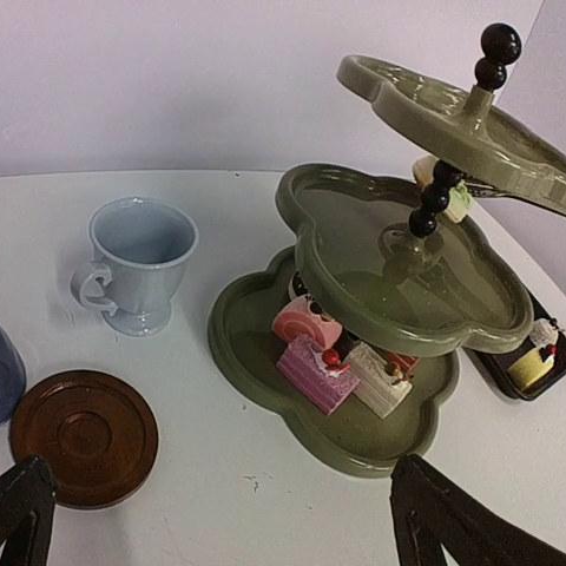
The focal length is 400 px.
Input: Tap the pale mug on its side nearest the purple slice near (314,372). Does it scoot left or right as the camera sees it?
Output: left
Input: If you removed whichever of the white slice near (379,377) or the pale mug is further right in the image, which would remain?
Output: the pale mug
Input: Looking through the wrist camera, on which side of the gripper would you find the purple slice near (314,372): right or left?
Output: right
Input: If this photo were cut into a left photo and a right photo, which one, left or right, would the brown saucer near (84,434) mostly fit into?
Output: left
